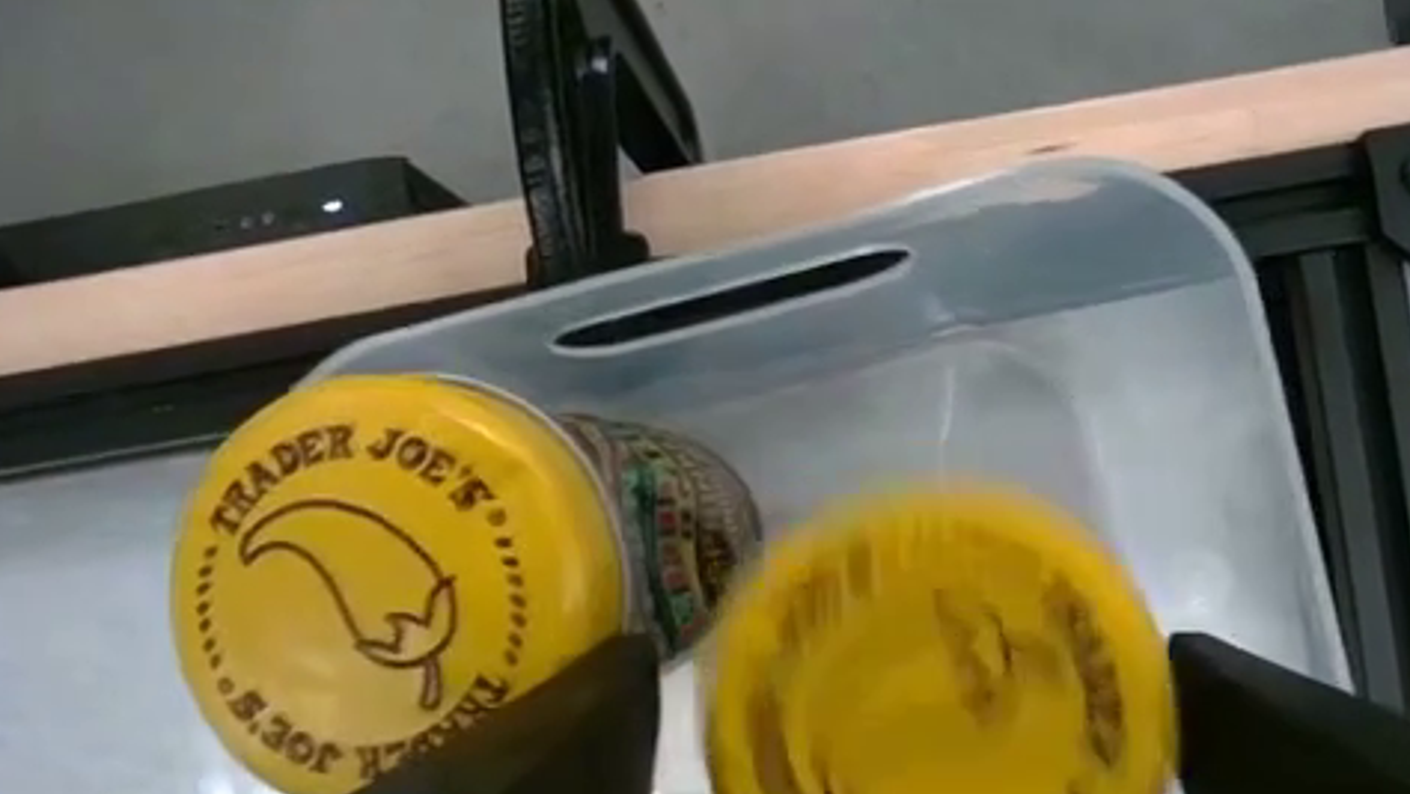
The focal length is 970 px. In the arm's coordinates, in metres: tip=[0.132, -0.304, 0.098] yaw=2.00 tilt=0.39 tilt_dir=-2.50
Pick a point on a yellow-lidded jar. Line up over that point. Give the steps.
Yellow-lidded jar: at (941, 703)
Where the gripper would land: (922, 674)
Gap right in the image ≈ 0.002 m
Gap up in the image ≈ -0.001 m
Image right, in the arm's axes = (cos(yaw), sin(yaw)) = (cos(2.00), sin(2.00)) = (-0.416, 0.909)
Image up, in the arm's axes = (-sin(yaw), cos(yaw)) = (-0.909, -0.416)
Move = gap right * image right + gap up * image up = 0.002 * (-0.416, 0.909) + (-0.001) * (-0.909, -0.416) = (0.000, 0.002) m
Goal = tip + move = (0.132, -0.304) + (0.000, 0.002) = (0.132, -0.302) m
Distance to move = sqrt(0.000^2 + 0.002^2) = 0.002 m
Lined up before the move (within 0.02 m)? 0.002 < 0.02, so yes
